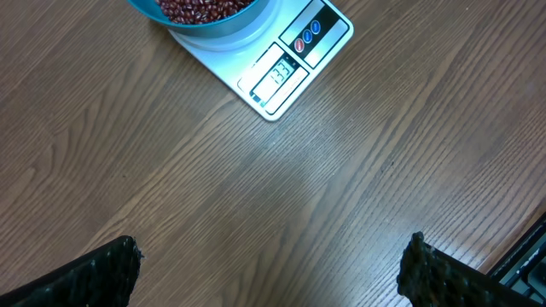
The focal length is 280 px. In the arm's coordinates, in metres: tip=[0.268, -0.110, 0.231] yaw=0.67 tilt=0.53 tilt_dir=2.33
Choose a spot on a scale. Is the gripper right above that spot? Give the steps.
Scale: pixel (268, 60)
Spot straight below the gripper: (283, 196)
Gap right in the picture ~ -0.018 m
Gap up in the picture ~ 0.157 m
Picture right, in the arm's axes = (cos(yaw), sin(yaw)) = (cos(0.67), sin(0.67)) = (0.784, 0.621)
Picture up, in the arm's axes = (-sin(yaw), cos(yaw)) = (-0.621, 0.784)
Move = gap right * picture right + gap up * picture up = -0.018 * (0.784, 0.621) + 0.157 * (-0.621, 0.784) = (-0.112, 0.112) m
Goal = tip + move = (0.268, -0.110) + (-0.112, 0.112) = (0.156, 0.002) m
Length of the move = sqrt((-0.112)**2 + 0.112**2) = 0.158 m
Lined up (within 0.02 m)? 0.158 >= 0.02, so no
